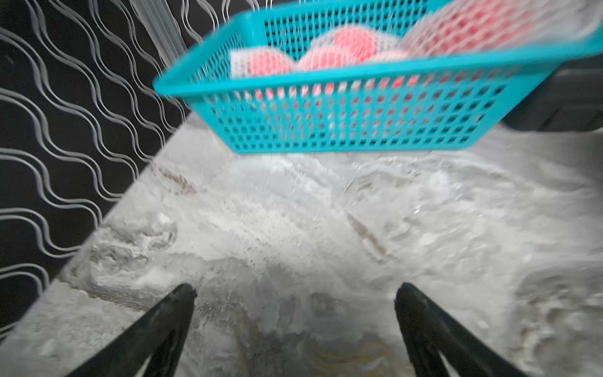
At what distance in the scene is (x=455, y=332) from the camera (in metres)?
0.07

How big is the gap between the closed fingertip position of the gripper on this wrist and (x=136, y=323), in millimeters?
59

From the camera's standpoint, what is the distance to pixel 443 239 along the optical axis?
16.8 centimetres

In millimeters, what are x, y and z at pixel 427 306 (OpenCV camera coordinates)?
(50, 46, 80)

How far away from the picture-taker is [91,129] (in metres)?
0.26

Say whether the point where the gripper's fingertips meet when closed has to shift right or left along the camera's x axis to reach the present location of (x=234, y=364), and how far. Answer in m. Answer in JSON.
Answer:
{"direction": "left", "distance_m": 0.041}

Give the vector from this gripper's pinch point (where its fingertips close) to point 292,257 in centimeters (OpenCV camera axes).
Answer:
(-0.4, 1.2, 8.2)

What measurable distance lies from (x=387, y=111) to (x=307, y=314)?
17.1cm

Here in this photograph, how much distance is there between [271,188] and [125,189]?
233 millimetres

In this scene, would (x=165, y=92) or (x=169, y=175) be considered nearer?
(x=165, y=92)

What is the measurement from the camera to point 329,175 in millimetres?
230

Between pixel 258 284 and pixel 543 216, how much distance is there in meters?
0.23

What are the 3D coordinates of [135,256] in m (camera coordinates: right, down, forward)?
(-0.154, 0.070, 0.202)

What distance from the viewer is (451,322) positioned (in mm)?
72

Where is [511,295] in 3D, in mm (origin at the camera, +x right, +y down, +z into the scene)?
(141, 72, 138)

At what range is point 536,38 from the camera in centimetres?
15.0

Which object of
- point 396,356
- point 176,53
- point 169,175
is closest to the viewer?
point 396,356

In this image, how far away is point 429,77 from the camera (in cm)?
16.1

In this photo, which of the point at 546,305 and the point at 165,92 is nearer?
the point at 546,305

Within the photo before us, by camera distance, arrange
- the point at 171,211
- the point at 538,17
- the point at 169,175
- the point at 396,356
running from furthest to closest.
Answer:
the point at 169,175 → the point at 171,211 → the point at 538,17 → the point at 396,356

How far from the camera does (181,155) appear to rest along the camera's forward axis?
0.31m

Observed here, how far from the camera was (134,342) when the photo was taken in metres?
0.06

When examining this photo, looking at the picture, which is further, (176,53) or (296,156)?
(176,53)

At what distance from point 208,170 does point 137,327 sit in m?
0.22

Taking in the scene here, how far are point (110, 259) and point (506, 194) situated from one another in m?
0.37

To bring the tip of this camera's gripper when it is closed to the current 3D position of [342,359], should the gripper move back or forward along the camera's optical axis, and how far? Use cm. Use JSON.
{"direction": "forward", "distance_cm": 3.5}

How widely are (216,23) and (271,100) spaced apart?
31.7 centimetres
